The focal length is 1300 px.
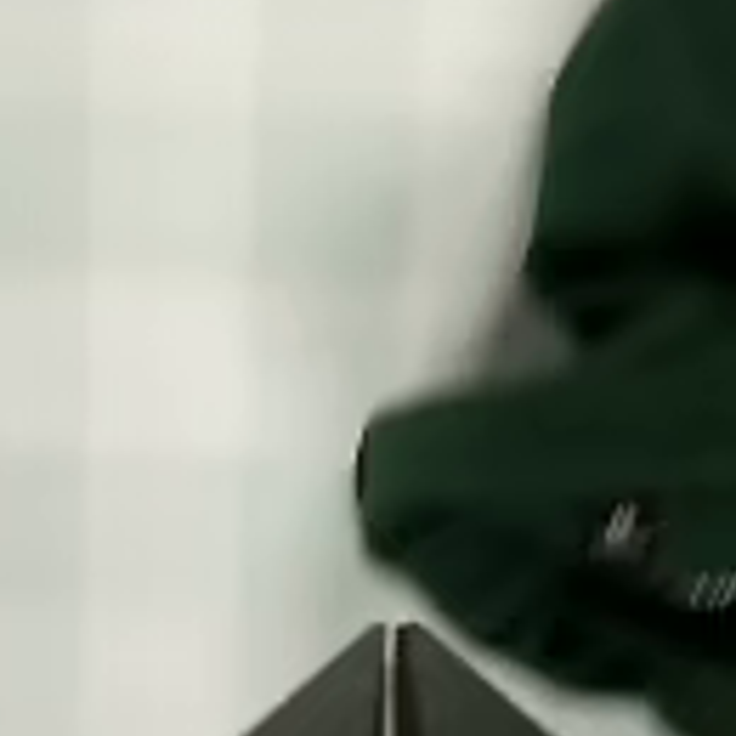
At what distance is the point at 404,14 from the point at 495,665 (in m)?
0.172

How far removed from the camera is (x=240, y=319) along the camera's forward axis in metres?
0.341

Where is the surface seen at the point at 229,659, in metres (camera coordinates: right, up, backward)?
(-0.037, -0.078, -0.346)

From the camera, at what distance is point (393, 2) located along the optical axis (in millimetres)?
333

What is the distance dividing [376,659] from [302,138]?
0.188 m

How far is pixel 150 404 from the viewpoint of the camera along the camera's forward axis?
0.342 metres

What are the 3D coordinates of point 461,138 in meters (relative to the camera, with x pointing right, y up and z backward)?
(0.024, 0.059, -0.337)

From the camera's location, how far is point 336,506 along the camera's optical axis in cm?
34.4

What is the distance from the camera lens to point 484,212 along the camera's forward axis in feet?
1.111

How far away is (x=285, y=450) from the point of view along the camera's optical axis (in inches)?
13.51

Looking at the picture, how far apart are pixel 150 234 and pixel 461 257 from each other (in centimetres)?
8.1

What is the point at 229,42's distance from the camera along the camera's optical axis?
33.3 cm

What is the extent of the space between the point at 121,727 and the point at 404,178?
16.4 centimetres

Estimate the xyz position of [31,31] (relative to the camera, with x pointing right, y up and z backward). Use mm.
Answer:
(-85, 85, -332)

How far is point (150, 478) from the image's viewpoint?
0.343m

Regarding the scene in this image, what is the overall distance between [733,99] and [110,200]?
0.158 m

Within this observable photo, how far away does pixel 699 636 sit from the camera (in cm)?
31.6

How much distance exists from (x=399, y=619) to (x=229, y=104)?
14.2cm
